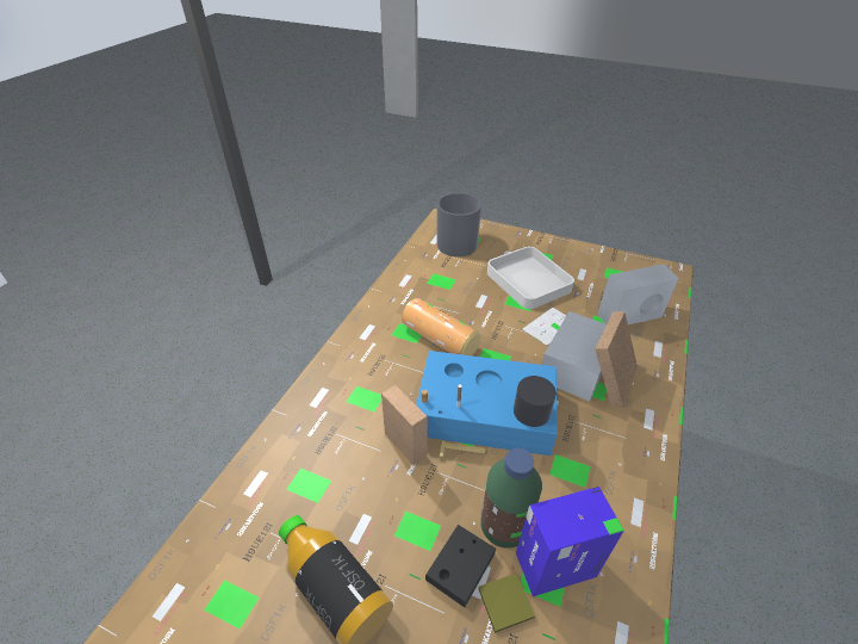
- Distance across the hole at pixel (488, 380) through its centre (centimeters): 3.8
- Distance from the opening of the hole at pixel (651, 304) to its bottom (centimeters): 1.2
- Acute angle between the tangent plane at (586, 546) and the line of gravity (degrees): 1
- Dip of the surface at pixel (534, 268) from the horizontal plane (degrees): 1
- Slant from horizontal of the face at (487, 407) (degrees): 0
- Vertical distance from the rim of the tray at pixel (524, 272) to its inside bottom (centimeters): 2.1
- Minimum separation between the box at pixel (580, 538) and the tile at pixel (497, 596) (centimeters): 0.8
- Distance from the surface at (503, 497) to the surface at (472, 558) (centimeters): 9.7
